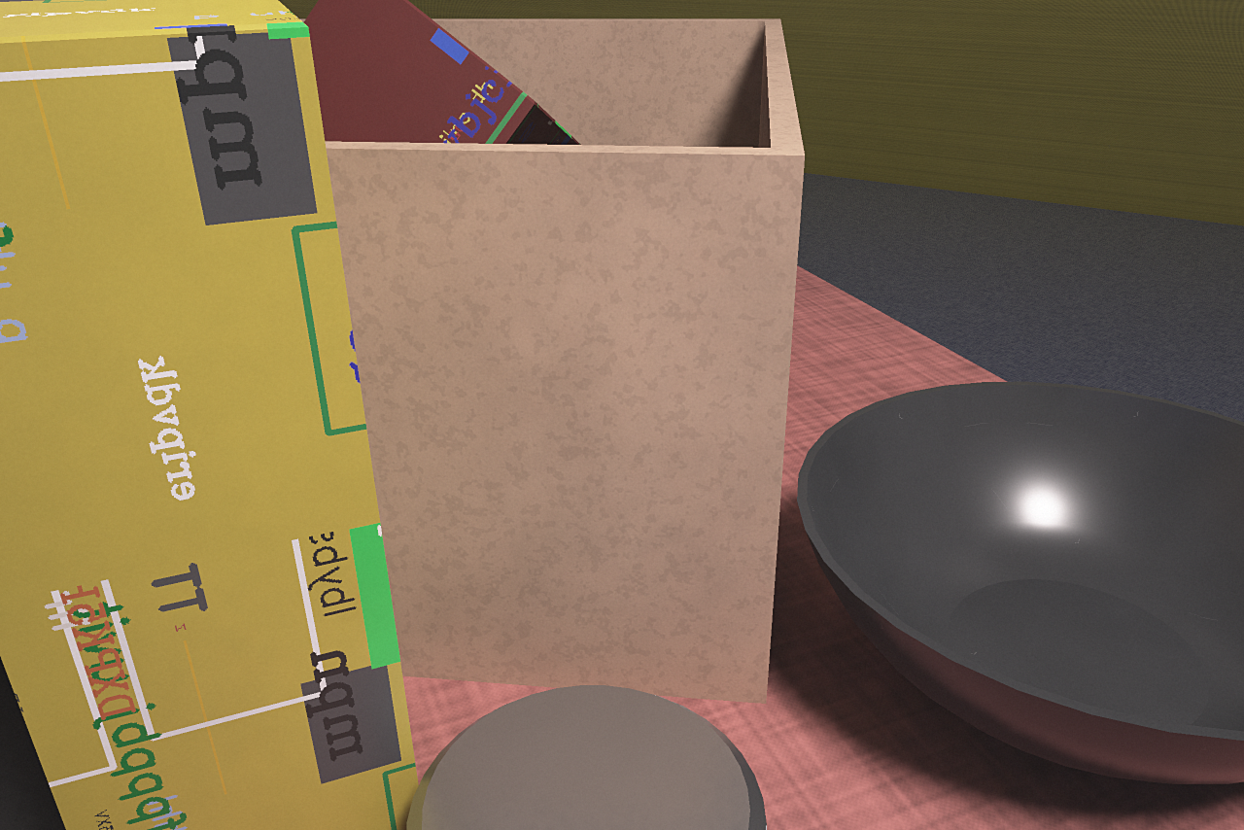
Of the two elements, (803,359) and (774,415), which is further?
(803,359)

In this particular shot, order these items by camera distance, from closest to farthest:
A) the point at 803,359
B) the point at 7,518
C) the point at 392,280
the point at 7,518 → the point at 392,280 → the point at 803,359

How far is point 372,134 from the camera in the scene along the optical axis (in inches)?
12.11

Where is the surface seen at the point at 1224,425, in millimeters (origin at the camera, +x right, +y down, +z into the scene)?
(213, 4, 355)

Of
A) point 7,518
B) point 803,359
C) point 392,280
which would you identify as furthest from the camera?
point 803,359

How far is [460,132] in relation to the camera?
30.6 cm

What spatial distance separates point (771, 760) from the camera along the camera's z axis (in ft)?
0.961

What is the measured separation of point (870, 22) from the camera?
3.248 m

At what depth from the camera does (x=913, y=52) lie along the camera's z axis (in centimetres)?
321.7

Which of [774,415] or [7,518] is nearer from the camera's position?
[7,518]

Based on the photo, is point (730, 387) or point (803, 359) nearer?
point (730, 387)

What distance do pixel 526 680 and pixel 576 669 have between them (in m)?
0.018

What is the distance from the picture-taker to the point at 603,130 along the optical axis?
528mm

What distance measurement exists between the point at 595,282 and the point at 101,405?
119mm

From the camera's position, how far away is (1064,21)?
2.964 m

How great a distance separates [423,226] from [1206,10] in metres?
3.208

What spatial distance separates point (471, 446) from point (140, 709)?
0.350 ft

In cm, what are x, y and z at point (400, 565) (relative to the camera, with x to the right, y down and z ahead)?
(-6.7, 4.6, 30.6)

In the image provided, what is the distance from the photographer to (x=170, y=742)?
22.0 cm

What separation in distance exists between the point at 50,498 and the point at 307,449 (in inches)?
1.84

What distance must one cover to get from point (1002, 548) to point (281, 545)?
26.8 cm

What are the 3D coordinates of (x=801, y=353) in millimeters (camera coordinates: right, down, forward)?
(99, -34, 554)

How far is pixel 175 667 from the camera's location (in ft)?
0.697
